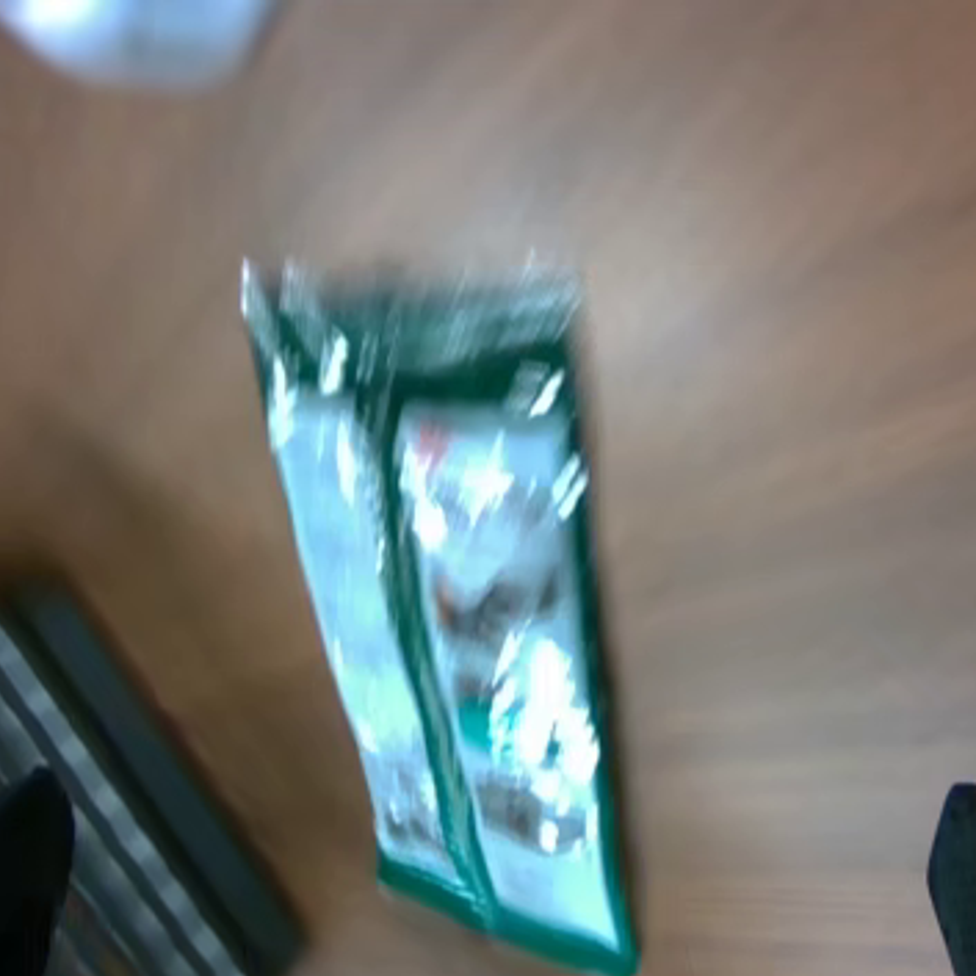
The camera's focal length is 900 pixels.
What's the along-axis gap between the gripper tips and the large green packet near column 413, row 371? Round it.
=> 21 cm.
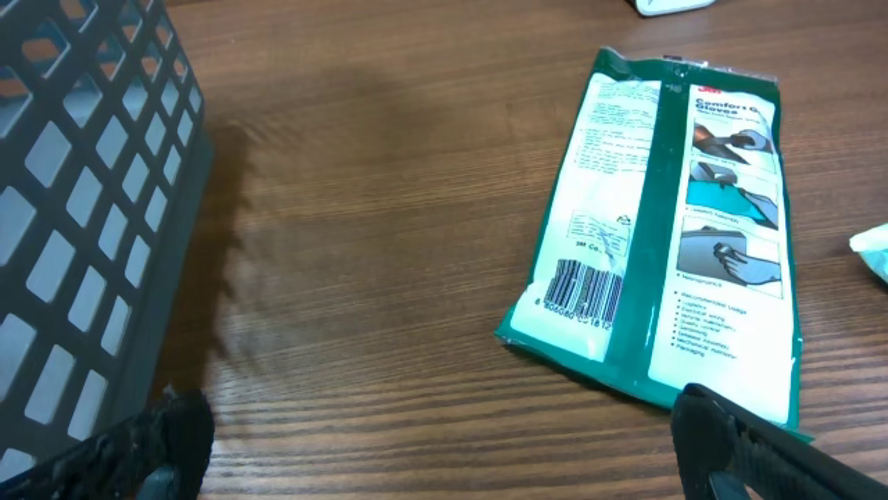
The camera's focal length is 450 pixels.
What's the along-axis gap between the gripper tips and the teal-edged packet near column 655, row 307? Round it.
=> 12 cm.
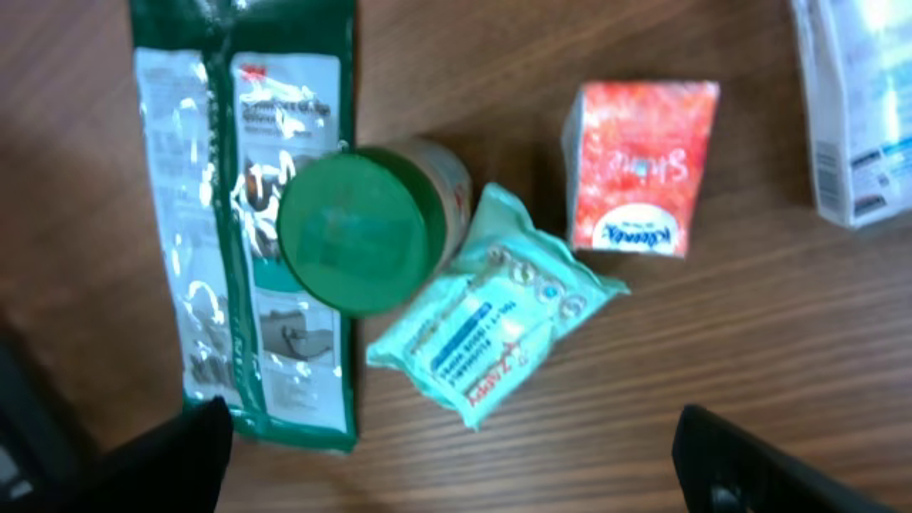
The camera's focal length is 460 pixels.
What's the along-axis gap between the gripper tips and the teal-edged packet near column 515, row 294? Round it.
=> 12 cm.
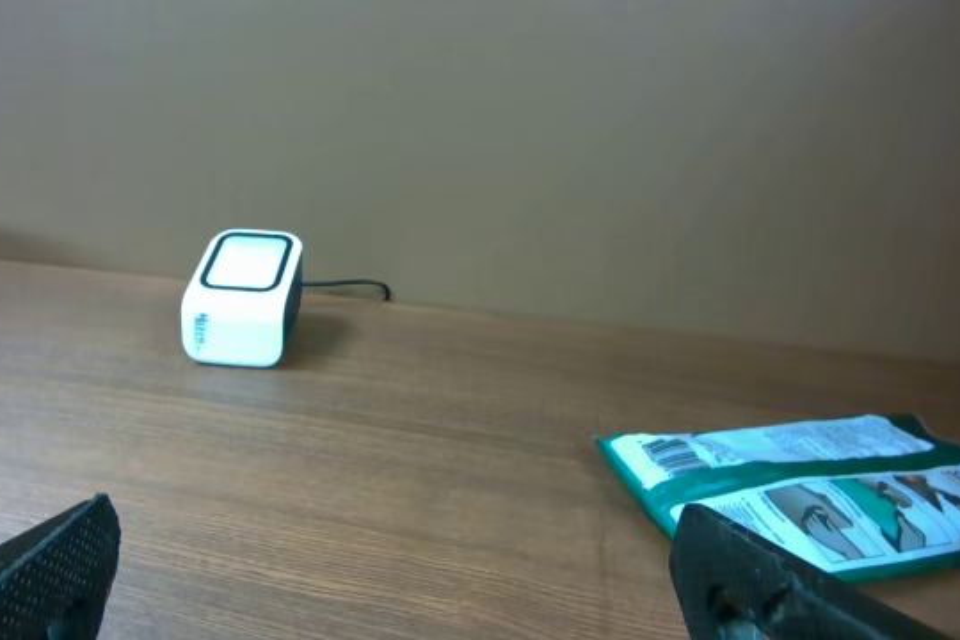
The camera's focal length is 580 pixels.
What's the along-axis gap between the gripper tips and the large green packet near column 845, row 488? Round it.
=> 22 cm.
